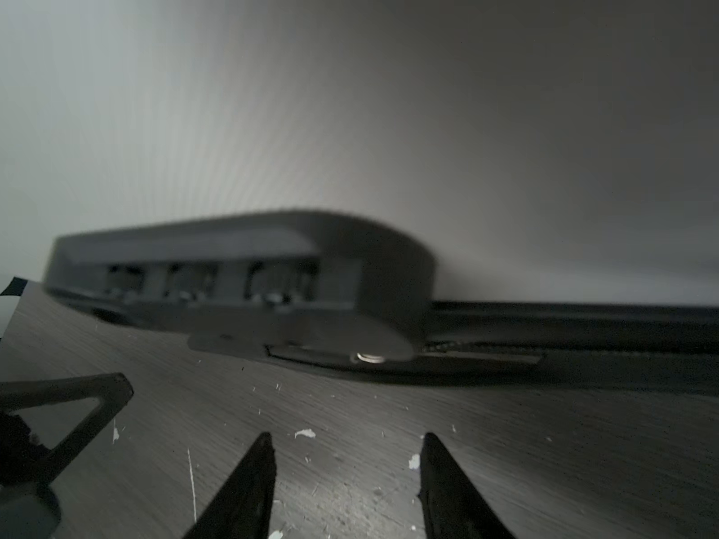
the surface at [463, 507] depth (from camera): 6.7 centimeters
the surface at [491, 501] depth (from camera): 6.6 centimeters
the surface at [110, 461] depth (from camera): 26.3 centimeters
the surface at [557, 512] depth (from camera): 14.3 centimeters
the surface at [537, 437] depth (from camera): 15.4 centimeters
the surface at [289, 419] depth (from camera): 20.8 centimeters
